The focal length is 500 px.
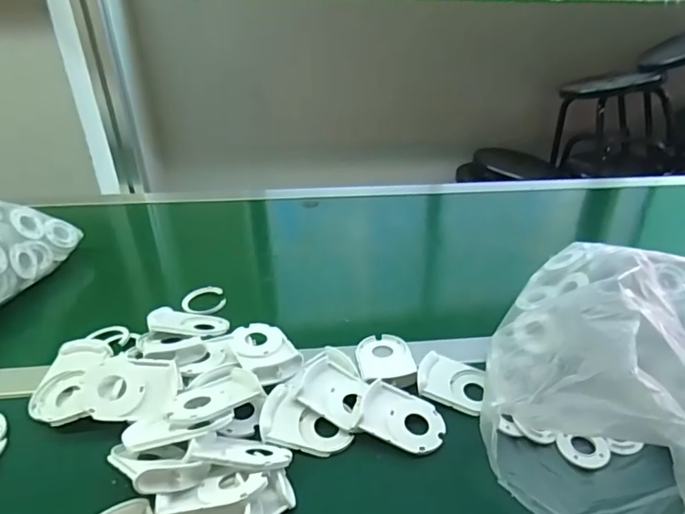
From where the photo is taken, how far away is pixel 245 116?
1992 mm

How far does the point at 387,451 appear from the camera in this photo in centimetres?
44.6

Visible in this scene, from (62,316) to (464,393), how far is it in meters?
0.576

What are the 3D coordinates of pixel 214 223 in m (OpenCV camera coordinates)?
(-0.548, -0.144, 2.237)

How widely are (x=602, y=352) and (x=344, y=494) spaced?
241 mm

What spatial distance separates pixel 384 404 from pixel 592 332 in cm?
19.8

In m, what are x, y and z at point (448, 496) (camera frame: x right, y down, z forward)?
(0.086, 0.195, 0.405)

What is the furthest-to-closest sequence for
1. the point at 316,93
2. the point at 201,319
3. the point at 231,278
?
the point at 231,278 → the point at 316,93 → the point at 201,319

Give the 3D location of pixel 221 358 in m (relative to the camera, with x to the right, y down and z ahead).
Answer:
(-0.127, 0.108, 0.545)

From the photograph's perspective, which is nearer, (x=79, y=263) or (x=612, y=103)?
(x=79, y=263)

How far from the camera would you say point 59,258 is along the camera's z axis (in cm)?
72.7

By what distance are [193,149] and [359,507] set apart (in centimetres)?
176.4

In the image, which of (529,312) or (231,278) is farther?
(231,278)

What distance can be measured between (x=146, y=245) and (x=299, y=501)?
74.0 centimetres

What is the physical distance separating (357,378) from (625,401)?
243 millimetres

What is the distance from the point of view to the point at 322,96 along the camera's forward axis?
208.0cm

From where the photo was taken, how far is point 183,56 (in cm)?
178.4

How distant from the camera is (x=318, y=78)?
2.040m

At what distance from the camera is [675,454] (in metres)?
0.379

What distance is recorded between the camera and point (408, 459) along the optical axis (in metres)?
0.436

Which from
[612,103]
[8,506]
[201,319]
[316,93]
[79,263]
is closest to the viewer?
[8,506]

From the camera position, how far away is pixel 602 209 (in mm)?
2168
